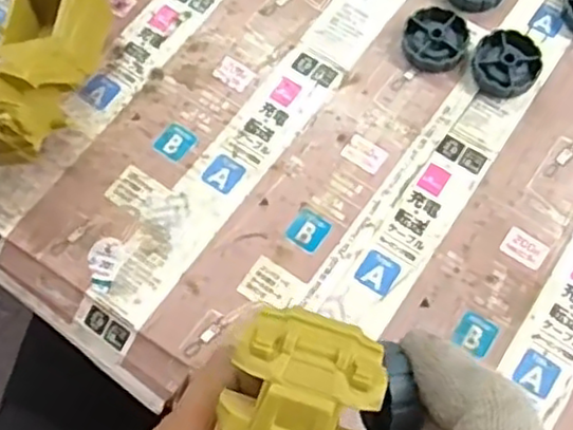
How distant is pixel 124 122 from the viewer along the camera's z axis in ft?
1.41

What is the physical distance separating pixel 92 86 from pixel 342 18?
157 millimetres

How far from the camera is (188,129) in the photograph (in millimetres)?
422

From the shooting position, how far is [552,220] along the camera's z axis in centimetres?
38.1

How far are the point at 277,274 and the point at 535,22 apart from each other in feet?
0.72

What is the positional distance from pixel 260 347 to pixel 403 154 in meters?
0.19

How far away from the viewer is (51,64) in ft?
1.28

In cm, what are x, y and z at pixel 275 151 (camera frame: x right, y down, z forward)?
(-0.6, -3.6, 41.0)

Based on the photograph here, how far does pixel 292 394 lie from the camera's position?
242 millimetres

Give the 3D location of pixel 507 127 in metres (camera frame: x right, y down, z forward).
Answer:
(0.127, -0.050, 0.401)

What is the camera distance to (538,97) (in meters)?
0.41

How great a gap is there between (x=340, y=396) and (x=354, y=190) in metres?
0.17

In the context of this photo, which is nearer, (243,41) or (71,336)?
(71,336)

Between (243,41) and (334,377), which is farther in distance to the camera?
(243,41)

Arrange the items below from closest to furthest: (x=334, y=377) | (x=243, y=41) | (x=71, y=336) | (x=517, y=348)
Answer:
(x=334, y=377) < (x=517, y=348) < (x=71, y=336) < (x=243, y=41)

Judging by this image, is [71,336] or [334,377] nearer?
[334,377]

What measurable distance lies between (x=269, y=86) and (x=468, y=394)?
244 millimetres

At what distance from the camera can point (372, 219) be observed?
388mm

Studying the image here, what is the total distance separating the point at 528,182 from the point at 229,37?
0.654ft

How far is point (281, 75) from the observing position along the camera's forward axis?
427 mm

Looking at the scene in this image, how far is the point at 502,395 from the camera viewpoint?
0.767ft

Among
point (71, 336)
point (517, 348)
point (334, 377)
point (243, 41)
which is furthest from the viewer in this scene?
point (243, 41)

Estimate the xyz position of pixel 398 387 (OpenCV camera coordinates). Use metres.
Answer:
(0.042, 0.064, 0.262)
